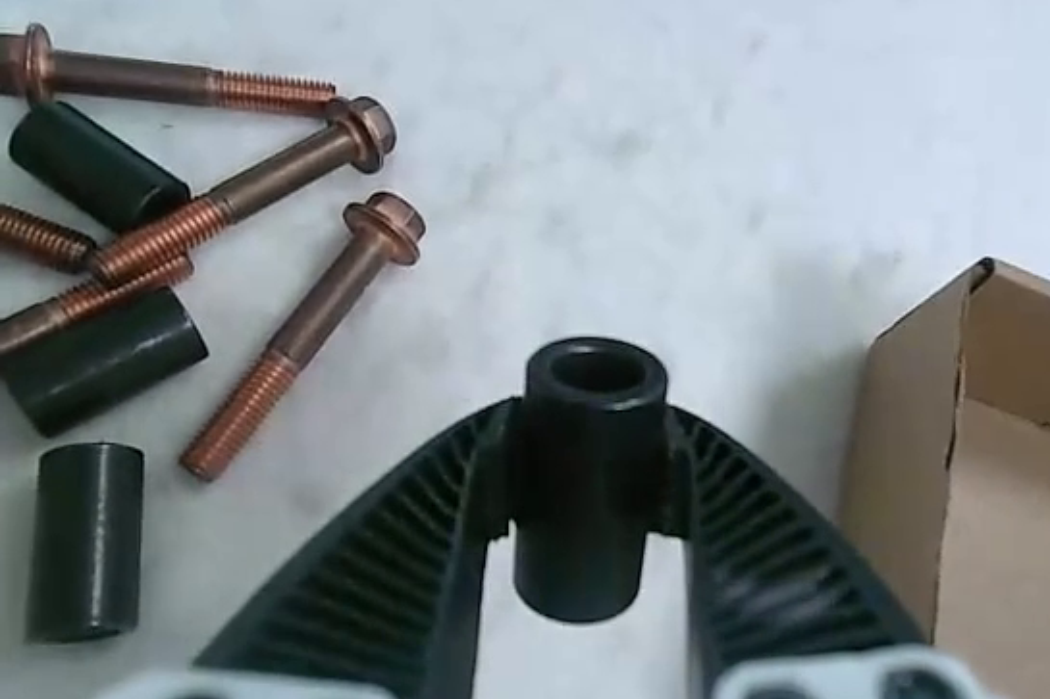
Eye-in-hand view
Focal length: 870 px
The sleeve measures 2.2 centimeters across.
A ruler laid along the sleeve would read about 4.3 centimeters.
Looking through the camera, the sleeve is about 12.2 centimeters away.
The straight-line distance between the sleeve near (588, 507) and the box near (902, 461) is 10.3 centimeters.
